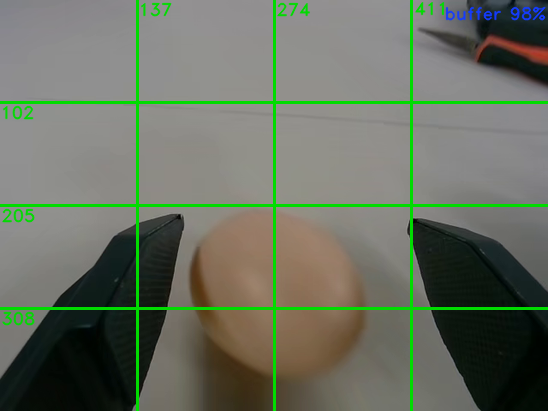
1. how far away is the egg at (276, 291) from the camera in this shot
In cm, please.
8.5 cm
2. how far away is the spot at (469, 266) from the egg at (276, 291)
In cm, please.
4.4 cm
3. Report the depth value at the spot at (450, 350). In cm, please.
7.9 cm
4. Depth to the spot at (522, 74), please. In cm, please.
32.6 cm
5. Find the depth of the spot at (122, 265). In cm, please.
6.5 cm
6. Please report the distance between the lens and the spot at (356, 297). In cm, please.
9.2 cm
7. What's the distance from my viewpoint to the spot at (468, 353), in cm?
7.2 cm
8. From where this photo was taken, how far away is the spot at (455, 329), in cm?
7.7 cm
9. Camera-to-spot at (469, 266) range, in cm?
7.3 cm
